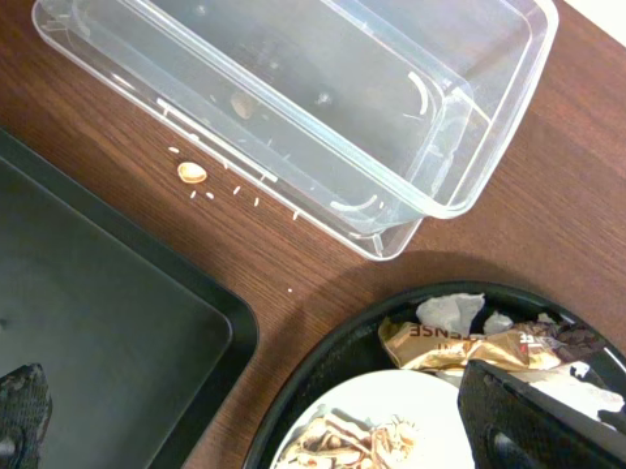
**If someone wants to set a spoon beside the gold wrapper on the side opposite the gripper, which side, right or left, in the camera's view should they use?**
right

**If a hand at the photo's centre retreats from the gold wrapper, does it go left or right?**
left

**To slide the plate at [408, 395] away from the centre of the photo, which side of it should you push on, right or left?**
left

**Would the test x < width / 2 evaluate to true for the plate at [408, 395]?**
no

